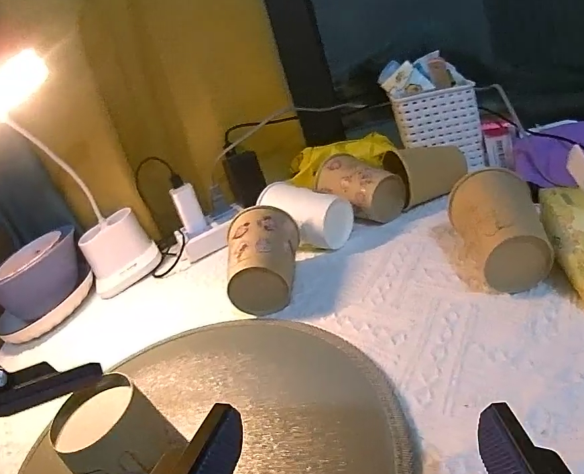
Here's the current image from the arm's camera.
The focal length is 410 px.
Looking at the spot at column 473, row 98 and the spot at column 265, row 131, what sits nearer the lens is the spot at column 473, row 98.
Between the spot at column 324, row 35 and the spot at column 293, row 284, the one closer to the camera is the spot at column 293, row 284.
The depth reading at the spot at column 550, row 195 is 0.281 metres.
